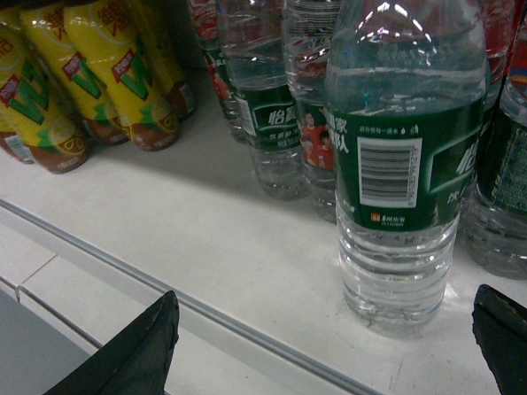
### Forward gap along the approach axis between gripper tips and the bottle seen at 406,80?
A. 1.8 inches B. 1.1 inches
A.

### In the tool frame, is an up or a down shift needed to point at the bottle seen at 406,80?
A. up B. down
A.

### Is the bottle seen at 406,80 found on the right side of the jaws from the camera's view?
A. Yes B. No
A.

